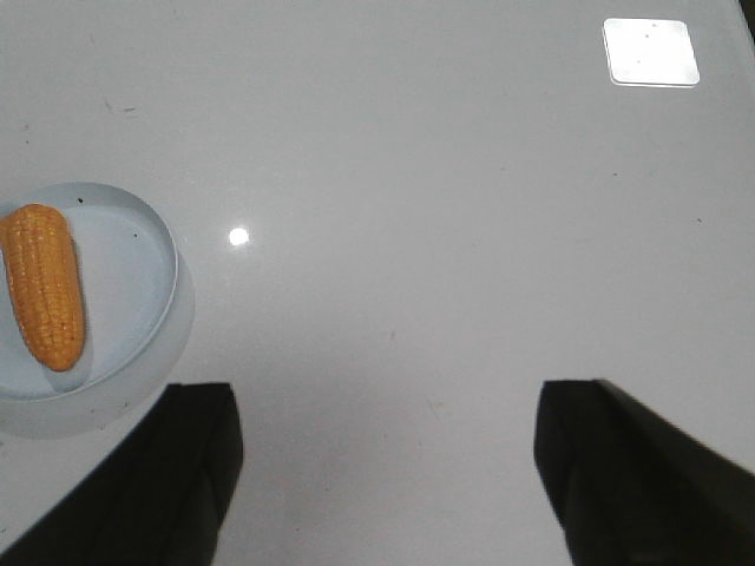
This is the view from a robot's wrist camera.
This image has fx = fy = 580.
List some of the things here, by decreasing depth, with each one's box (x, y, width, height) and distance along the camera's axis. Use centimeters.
white square: [603, 18, 97, 69]; 58.0 cm
light blue plate: [0, 183, 180, 246]; 47.1 cm
orange corn cob: [0, 204, 84, 167]; 42.8 cm

